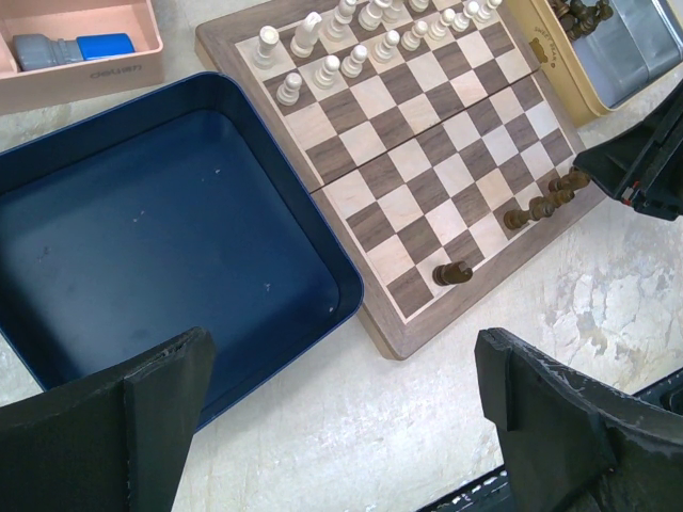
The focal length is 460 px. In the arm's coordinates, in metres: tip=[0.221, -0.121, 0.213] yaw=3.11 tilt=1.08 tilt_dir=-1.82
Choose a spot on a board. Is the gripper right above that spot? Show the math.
Board: at (425, 146)
Where the gripper would land: (255, 347)
Offset right in the image ≈ 0.124 m
Offset up in the image ≈ 0.165 m
Image right, in the arm's axes = (cos(yaw), sin(yaw)) = (cos(3.11), sin(3.11)) = (-1.000, 0.032)
Image up, in the arm's axes = (-sin(yaw), cos(yaw)) = (-0.032, -1.000)
Move = offset right * image right + offset up * image up = 0.124 * (-1.000, 0.032) + 0.165 * (-0.032, -1.000) = (-0.129, -0.161) m
New position = tip + move = (0.221, -0.121) + (-0.129, -0.161) = (0.092, -0.282) m
Distance to move = sqrt((-0.129)^2 + (-0.161)^2) = 0.206 m
Lined up (within 0.02 m)? 0.206 >= 0.02, so no
